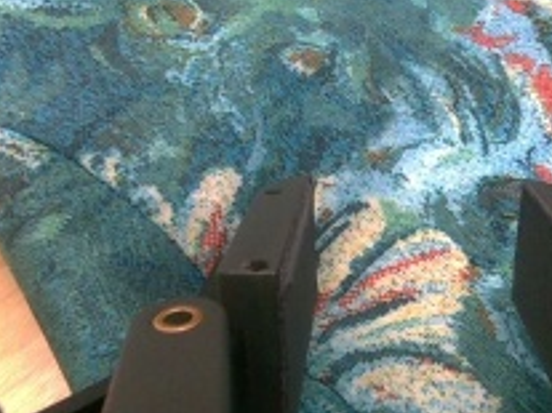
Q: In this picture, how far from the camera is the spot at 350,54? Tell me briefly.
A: Approximately 12.5 cm.
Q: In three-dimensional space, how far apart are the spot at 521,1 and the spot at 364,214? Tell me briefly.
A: It's about 9.9 cm.
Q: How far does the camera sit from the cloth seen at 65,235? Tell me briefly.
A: Its depth is about 9.5 cm.
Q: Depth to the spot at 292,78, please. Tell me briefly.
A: Maybe 11.8 cm.
